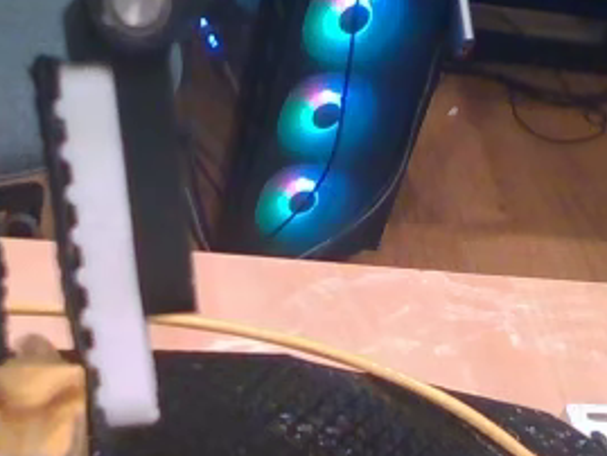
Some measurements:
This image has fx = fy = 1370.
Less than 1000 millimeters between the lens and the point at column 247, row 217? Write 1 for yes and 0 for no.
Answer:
0
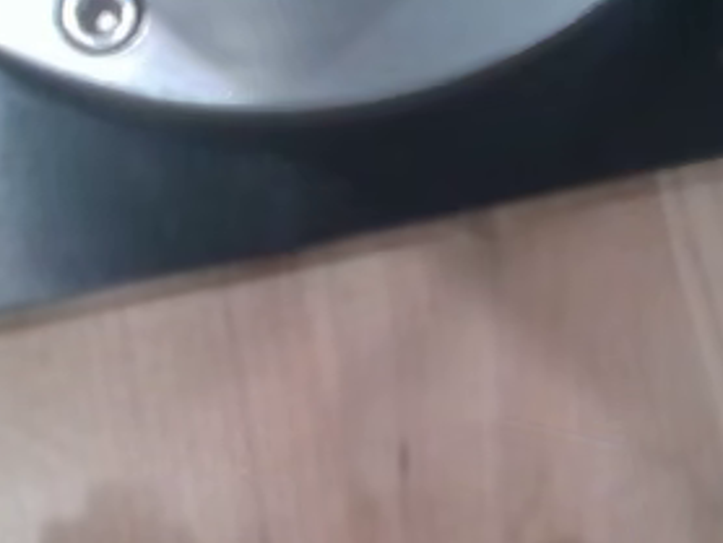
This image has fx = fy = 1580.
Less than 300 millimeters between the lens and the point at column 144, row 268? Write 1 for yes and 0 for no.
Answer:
1
